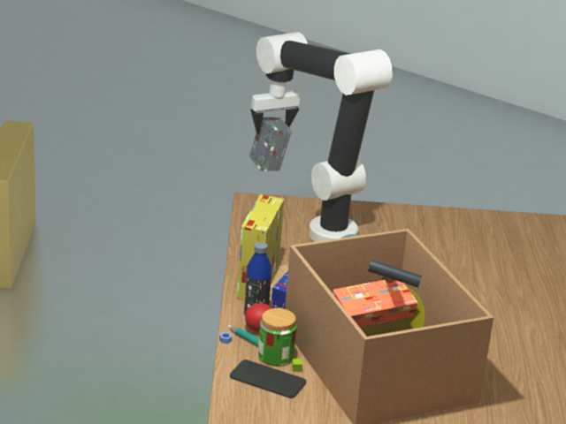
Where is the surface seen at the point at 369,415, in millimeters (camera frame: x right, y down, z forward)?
(181, 428, 2919)

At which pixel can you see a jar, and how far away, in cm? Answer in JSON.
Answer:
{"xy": [277, 336], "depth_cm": 306.0}

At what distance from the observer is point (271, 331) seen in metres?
3.060

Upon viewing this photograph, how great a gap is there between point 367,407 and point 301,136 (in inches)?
120.70

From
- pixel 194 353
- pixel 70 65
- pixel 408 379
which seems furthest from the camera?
pixel 70 65

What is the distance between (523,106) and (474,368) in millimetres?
3514

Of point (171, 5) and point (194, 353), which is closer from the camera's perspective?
point (194, 353)

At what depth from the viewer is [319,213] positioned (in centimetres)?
375.7

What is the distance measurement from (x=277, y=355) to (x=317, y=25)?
395.1 cm

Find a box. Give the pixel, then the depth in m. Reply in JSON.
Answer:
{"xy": [263, 231], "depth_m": 3.238}

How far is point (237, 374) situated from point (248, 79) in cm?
347.6

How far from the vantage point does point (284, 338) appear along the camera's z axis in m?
3.065

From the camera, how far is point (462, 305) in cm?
303.0

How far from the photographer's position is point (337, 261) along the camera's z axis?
3.200 m

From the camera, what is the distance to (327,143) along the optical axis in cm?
583.8

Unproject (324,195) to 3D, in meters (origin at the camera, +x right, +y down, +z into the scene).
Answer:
(0.105, -0.042, 3.541)

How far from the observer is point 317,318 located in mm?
3037

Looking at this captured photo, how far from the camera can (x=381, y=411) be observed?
9.601 ft

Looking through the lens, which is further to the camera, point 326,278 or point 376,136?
point 376,136
